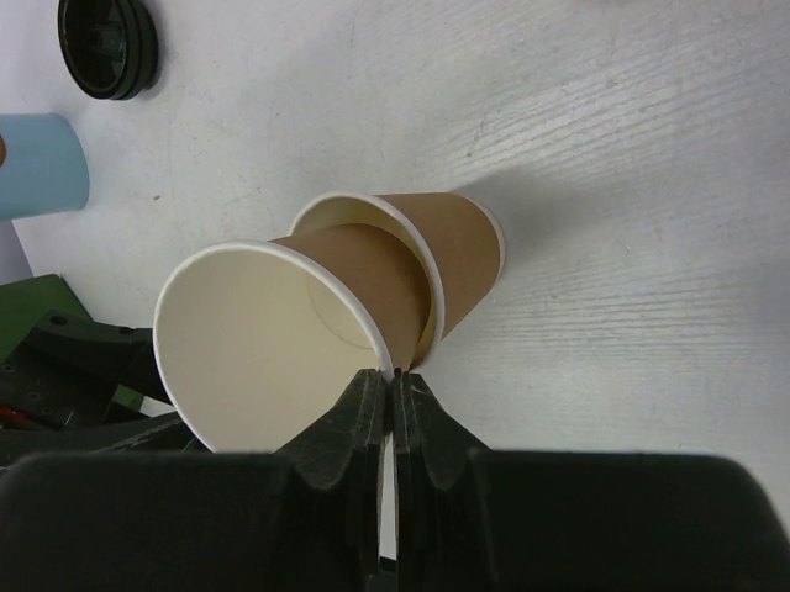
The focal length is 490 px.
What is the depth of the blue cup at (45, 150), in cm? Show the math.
Physical span ≈ 9.9 cm
Opposite edges: (45, 115), (45, 212)
Apparent span = 212 − 115 = 97 px
Distance = focal length × physical span / apparent span = 490 × 9.9 / 97 = 50.0 cm
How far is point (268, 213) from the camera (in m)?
0.364
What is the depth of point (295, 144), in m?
0.329
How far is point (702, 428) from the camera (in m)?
0.230
